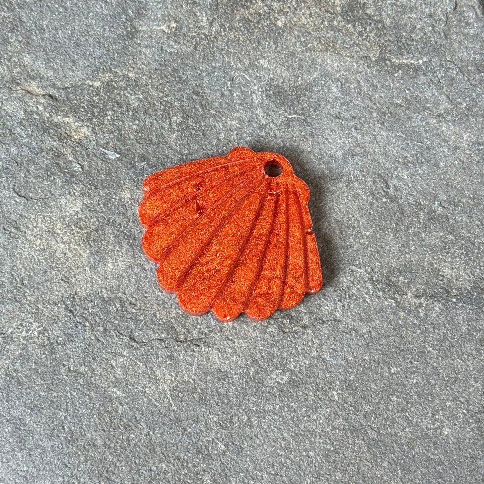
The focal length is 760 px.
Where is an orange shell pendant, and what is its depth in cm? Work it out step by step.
Location: (231, 234)
Edge pixels: (143, 186), (322, 283)
Size in pixels = √((322 − 143)² + (283 − 186)²) = 204 px
Real size ≈ 3.5 cm
Distance from the camera = focal length × real size / size in pixels = 760 × 3.5 / 204 = 13.0 cm
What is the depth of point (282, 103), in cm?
14.0
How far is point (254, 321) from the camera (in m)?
0.132
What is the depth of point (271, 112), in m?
0.140
